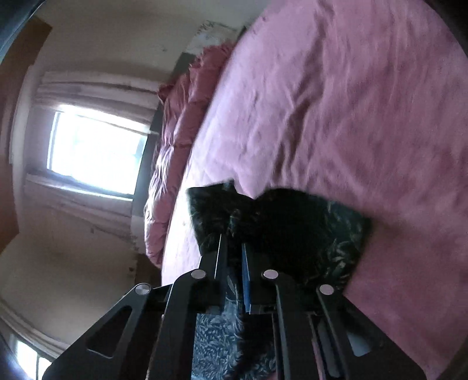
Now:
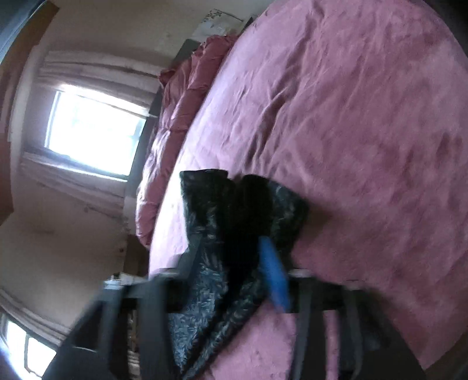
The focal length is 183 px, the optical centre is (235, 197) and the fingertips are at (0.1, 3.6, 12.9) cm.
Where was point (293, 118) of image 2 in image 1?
[327, 121]
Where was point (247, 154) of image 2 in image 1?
[274, 165]
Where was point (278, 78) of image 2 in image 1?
[298, 79]
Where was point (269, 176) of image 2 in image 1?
[307, 189]
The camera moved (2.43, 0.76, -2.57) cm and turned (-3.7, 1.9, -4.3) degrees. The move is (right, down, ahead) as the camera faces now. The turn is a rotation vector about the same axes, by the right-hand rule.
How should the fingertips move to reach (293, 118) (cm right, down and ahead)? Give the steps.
Same point in image 1: (327, 121)
Lens distortion: too large to triangulate
Depth ≈ 15.6 cm
Right of the camera ≈ 5.6 cm
Down from the camera ≈ -7.5 cm
Offset = (right, down, depth) - fingertips = (5.6, -7.5, 15.6) - (0.1, 3.6, 12.9) = (5.5, -11.1, 2.7) cm
If I closed now, would that point be between the fingertips? no
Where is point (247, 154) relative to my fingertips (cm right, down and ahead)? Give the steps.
Same point in image 1: (274, 165)
Lens distortion: small
Without the rotation = (274, 165) rotated by (3.7, -1.9, 4.3) degrees = (271, 156)
Parallax in x = 271 - 247 = 24 px
Pixels from centre = 271 - 235 = 36 px
Depth = (focal length × move right - pixels from centre × move ahead) / parallax = (183 × 2.43 - 36 × (-2.57)) / 24 = (444.69 - (-92.52)) / 24 = 537.21 / 24 = 22.4 cm
Right of the camera ≈ 1.6 cm
Down from the camera ≈ -5.4 cm
Offset = (right, down, depth) - fingertips = (1.6, -5.4, 22.4) - (0.1, 3.6, 12.9) = (1.5, -9.0, 9.5) cm
If I closed now, would that point be between the fingertips? no
